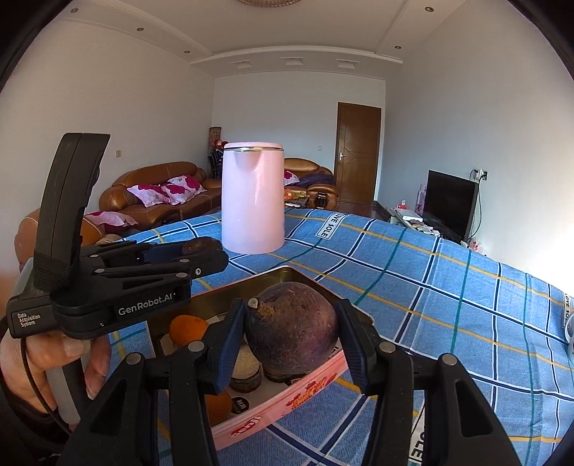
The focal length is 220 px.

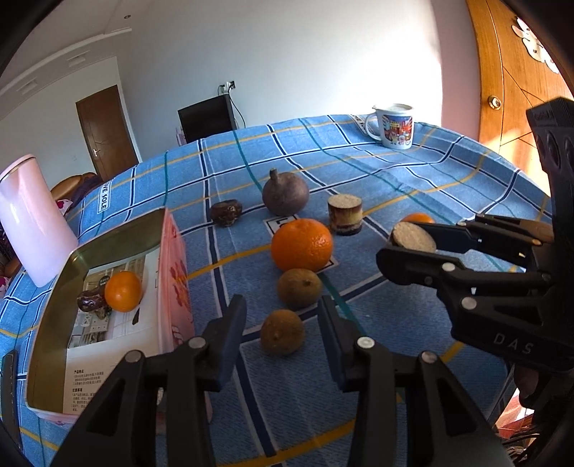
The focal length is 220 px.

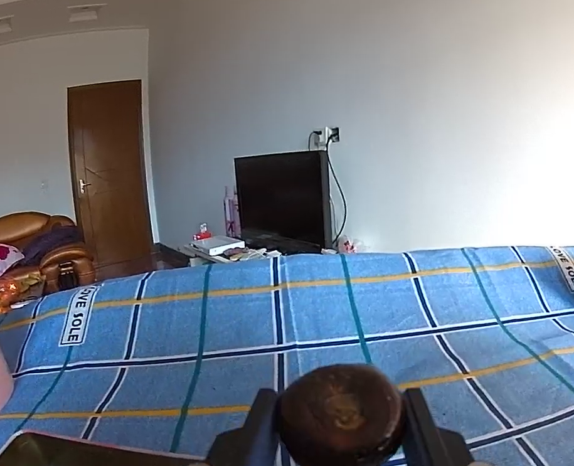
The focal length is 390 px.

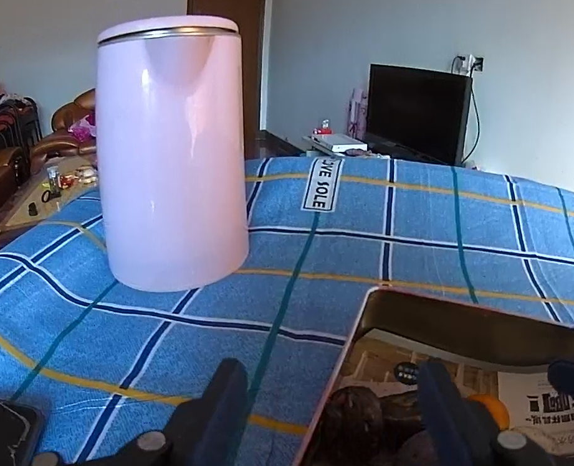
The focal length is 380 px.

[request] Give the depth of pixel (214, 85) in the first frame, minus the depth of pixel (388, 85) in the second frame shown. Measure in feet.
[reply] 9.0 feet.
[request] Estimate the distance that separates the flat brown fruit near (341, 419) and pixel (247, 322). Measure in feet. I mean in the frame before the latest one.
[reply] 0.9 feet.
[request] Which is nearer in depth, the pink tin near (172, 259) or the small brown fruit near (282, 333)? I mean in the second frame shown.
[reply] The small brown fruit.
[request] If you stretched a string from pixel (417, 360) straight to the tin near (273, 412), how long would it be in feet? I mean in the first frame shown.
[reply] 0.4 feet.
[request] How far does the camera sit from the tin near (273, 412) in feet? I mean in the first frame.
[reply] 0.4 feet.
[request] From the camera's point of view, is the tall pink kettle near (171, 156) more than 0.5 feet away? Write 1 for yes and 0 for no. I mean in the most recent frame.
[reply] 1
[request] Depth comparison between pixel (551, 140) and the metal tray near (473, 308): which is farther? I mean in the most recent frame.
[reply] Pixel (551, 140).
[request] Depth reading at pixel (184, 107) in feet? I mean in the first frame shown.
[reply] 9.8 feet.
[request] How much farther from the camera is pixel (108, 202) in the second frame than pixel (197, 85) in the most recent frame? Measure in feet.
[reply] 0.3 feet.
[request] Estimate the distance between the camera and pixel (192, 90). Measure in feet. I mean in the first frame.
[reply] 9.9 feet.
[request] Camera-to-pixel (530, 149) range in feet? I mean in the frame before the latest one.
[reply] 3.4 feet.
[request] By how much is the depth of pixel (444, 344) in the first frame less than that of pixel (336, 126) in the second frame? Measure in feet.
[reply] 0.8 feet.
